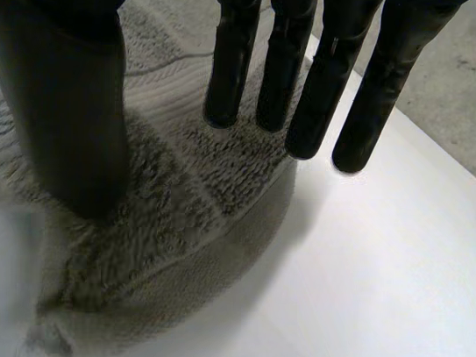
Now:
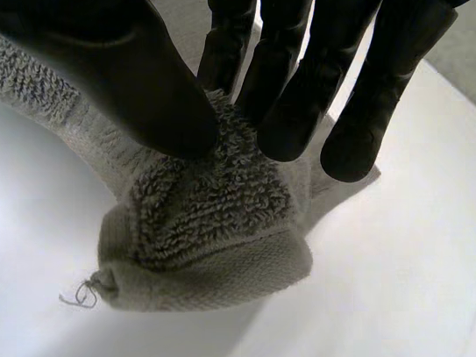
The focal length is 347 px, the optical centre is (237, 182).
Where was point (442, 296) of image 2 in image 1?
[455, 342]
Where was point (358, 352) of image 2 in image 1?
out of view
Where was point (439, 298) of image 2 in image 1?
[452, 347]
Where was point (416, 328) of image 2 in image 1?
out of view
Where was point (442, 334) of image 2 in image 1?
out of view
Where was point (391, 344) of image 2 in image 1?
out of view
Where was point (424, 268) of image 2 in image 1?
[416, 292]
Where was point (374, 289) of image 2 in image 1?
[348, 343]
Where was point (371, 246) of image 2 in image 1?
[325, 252]
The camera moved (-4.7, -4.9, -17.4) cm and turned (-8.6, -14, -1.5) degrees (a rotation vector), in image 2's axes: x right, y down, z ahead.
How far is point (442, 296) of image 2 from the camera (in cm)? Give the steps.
Match in image 1: (455, 342)
Lens distortion: small
Without the rotation = (455, 342) rotated by (8.6, 14, 1.5) degrees = (572, 316)
Disparity in x = 572 − 442 = 130 px
Pixels from centre = 572 − 237 = 335 px
Depth = (focal length × move right − pixels from centre × move ahead) ÷ disparity = (347 × (-4.7) − 335 × (-17.4)) ÷ 130 = (-1630.9 − (-5829)) ÷ 130 = 4198.1 ÷ 130 = 32.3 cm
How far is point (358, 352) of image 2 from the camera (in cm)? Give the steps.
Match in image 1: out of view, so can't triangulate
Estimated depth ≈ 26.4 cm
